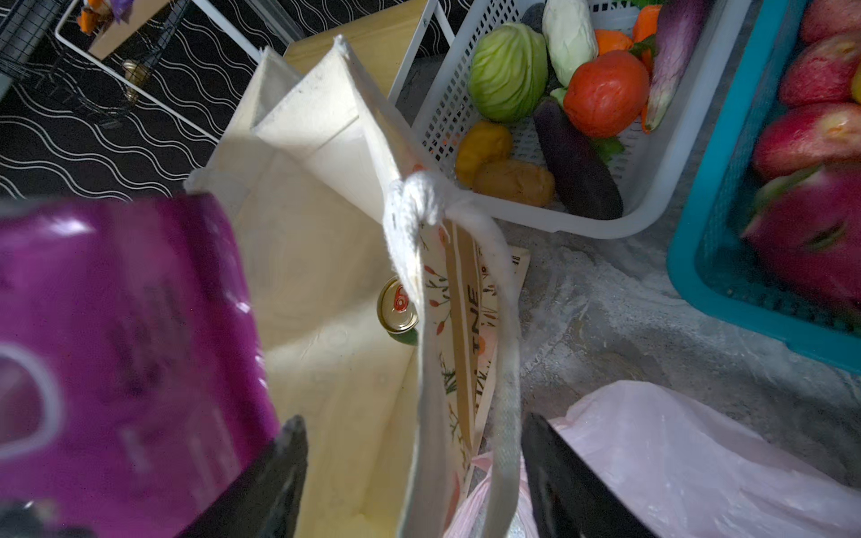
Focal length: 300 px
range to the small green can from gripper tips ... 8 inches
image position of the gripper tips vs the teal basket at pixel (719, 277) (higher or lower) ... Lower
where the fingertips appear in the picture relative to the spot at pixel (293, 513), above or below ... Above
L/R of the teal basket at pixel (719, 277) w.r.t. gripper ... Right
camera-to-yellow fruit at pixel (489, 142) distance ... 14 inches
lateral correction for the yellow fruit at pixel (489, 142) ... Right
